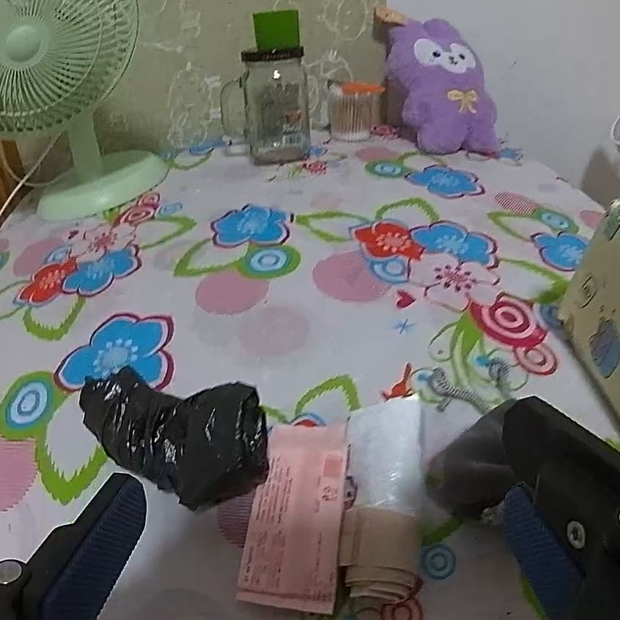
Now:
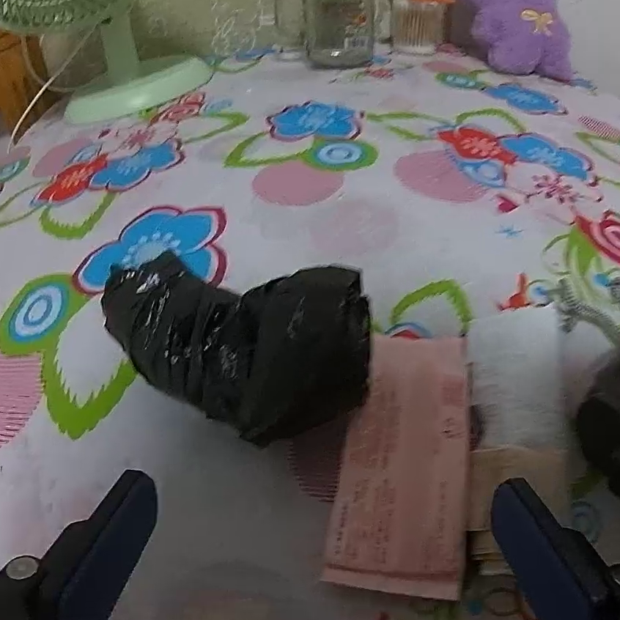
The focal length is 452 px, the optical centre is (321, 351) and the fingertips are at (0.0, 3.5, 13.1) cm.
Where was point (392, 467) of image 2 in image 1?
[284, 522]
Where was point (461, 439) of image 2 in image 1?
[336, 501]
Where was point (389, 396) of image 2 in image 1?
[285, 471]
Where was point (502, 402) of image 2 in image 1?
[368, 474]
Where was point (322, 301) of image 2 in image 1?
[228, 410]
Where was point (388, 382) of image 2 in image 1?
[285, 461]
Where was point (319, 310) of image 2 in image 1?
[226, 417]
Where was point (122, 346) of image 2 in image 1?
[96, 437]
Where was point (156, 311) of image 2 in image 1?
[119, 413]
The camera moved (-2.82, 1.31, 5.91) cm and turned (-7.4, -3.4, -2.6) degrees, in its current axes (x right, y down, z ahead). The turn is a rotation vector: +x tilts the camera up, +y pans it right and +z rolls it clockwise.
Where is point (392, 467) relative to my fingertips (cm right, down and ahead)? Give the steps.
In image 1: (284, 522)
Lens distortion: small
With the camera's turn undone = (284, 522) rotated by (7.4, 3.4, 2.6) degrees = (306, 456)
Disparity in x = 306 - 392 = -86 px
Pixels from centre = 306 - 321 = -15 px
Depth = (focal length * move right - pixels from centre * move ahead) / disparity = (452 * (-2.82) - (-15) * 5.91) / (-86) = (-1274.64 - (-88.65)) / (-86) = -1185.99 / (-86) = 13.8 cm
Right of the camera = (x - centre x) * depth / focal length = (392 - 321) * 13.8 / 452 = 2.2 cm
Down from the camera = (y - centre y) * depth / focal length = (467 - 351) * 13.8 / 452 = 3.5 cm
From the fingertips = (right, down, depth) - fingertips = (2.2, 3.5, 13.8) - (0.0, 3.5, 13.1) = (2.2, 0.0, 0.7) cm
Would the fingertips close on that exact spot? maybe
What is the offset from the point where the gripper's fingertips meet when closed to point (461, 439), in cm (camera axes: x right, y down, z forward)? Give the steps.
In image 1: (336, 501)
Lens distortion: small
With the camera's turn undone = (336, 501) rotated by (7.4, 3.4, 2.6) degrees = (357, 440)
Disparity in x = 357 - 461 = -104 px
Pixels from centre = 357 - 321 = 36 px
Depth = (focal length * move right - pixels from centre * move ahead) / disparity = (452 * (-2.82) - 36 * 5.91) / (-104) = (-1274.64 - 212.76) / (-104) = -1487.4 / (-104) = 14.3 cm
Right of the camera ≈ 4.6 cm
Down from the camera ≈ 2.9 cm
From the fingertips = (right, down, depth) - fingertips = (4.6, 2.9, 14.3) - (0.0, 3.5, 13.1) = (4.6, -0.6, 1.2) cm
Would the fingertips close on that exact spot? maybe
